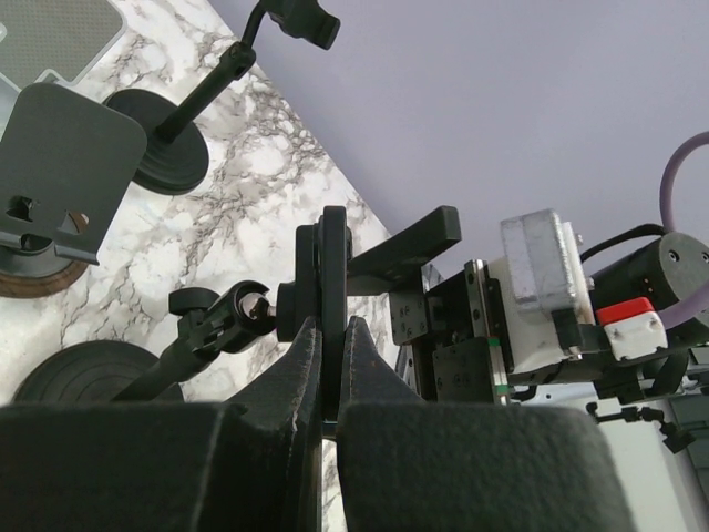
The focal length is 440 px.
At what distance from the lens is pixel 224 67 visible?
36.3 cm

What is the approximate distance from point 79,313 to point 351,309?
0.34 meters

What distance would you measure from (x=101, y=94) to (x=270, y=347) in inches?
11.73

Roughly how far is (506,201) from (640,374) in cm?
47.6

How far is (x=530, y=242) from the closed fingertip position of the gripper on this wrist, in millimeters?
88

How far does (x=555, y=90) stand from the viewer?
0.60 metres

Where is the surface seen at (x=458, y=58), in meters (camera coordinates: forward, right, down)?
(0.604, 0.140, -0.299)

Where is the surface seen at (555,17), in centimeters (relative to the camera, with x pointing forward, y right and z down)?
(54.8, 25.2, -32.4)

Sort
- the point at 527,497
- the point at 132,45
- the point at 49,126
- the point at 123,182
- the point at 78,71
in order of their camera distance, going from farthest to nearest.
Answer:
the point at 132,45, the point at 78,71, the point at 123,182, the point at 49,126, the point at 527,497

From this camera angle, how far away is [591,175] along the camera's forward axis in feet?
2.16

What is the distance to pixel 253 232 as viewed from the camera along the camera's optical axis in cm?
50.5

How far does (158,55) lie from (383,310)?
0.44 m

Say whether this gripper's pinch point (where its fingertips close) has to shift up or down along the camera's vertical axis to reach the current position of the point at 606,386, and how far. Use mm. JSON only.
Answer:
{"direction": "down", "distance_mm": 60}

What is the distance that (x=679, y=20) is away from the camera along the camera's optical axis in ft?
1.71

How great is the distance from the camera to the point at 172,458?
0.03 meters

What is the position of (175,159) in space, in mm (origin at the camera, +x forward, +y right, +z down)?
(434, -184, -113)

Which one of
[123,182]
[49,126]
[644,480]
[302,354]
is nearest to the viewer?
[302,354]

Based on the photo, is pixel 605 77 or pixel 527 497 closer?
pixel 527 497

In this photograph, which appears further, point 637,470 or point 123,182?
point 637,470

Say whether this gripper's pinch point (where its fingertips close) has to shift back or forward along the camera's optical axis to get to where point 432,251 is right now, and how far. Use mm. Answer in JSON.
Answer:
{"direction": "forward", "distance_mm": 92}

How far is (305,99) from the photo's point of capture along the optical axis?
687 millimetres

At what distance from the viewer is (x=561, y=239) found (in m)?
0.17

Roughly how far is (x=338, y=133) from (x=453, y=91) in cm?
19.3

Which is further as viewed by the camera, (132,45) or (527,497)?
(132,45)

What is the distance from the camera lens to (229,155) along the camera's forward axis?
522 mm

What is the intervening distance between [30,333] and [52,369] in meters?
0.03

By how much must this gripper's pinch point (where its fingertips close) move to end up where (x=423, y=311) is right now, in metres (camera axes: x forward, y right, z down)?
(0.118, 0.047, 0.006)
